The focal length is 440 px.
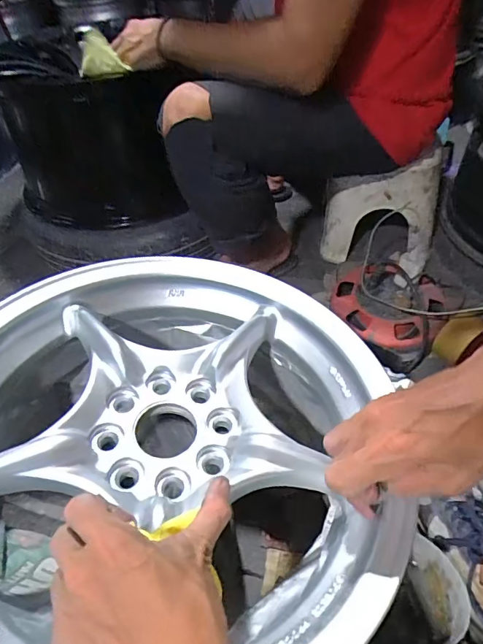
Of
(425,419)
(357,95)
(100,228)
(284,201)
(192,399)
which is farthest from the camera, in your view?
(284,201)

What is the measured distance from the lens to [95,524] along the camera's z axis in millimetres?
267

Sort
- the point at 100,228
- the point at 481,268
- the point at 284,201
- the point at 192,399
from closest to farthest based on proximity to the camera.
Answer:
1. the point at 192,399
2. the point at 100,228
3. the point at 481,268
4. the point at 284,201

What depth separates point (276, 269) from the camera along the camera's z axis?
0.966 metres

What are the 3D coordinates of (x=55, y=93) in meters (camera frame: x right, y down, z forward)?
(-0.314, -0.386, 0.746)

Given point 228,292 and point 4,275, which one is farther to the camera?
point 4,275

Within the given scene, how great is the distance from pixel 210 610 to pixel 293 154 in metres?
0.660

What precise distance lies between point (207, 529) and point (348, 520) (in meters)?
0.127

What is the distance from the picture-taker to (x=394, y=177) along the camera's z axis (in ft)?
2.751

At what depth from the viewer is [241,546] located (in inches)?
23.88

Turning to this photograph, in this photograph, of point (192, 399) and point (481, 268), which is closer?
point (192, 399)

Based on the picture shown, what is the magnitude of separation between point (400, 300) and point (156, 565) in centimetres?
62.2

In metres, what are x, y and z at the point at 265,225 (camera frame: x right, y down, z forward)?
(0.043, -0.171, 0.781)

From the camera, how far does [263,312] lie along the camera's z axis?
0.492 metres

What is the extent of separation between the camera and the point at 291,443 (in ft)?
1.182

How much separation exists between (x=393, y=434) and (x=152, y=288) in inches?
12.11

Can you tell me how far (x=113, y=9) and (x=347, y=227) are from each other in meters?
1.331

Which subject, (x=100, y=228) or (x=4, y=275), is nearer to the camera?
(x=100, y=228)

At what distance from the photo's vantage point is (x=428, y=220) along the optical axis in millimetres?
926

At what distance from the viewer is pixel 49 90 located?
740 millimetres

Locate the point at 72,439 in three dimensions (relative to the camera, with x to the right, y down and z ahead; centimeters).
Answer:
(-13.2, 9.2, 34.6)

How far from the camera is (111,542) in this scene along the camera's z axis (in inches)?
10.10

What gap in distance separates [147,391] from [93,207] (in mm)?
584
